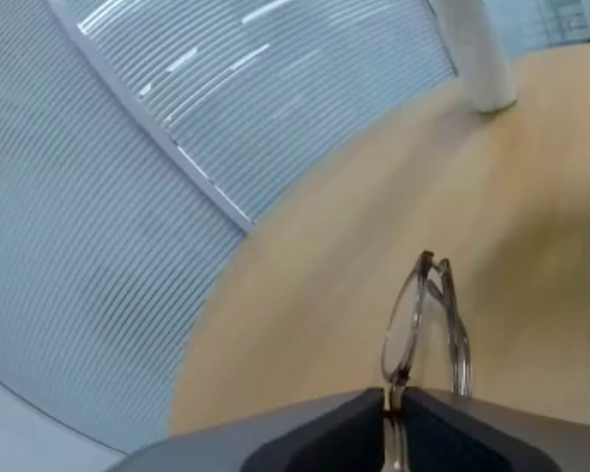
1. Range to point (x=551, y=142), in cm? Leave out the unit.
15.7
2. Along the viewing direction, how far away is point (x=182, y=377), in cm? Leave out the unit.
36.1
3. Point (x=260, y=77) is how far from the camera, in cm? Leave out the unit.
73.9
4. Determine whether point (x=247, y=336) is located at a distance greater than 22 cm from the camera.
yes
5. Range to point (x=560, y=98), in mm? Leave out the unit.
190
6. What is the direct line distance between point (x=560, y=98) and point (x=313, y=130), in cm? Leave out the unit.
68.4
